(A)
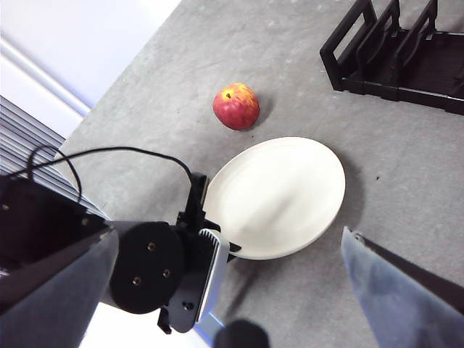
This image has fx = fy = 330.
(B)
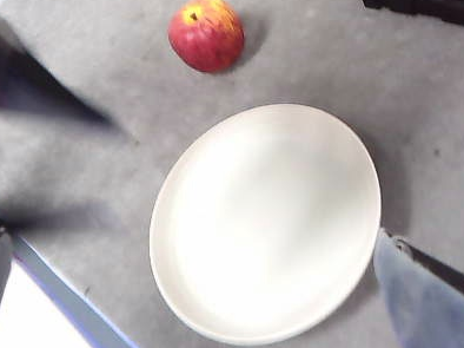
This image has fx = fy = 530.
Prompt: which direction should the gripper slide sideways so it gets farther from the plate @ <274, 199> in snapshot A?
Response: left

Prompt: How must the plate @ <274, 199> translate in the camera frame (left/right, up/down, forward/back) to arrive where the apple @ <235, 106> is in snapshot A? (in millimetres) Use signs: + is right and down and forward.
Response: -53, -140, 69

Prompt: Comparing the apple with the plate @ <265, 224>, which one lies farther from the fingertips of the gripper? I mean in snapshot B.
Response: apple

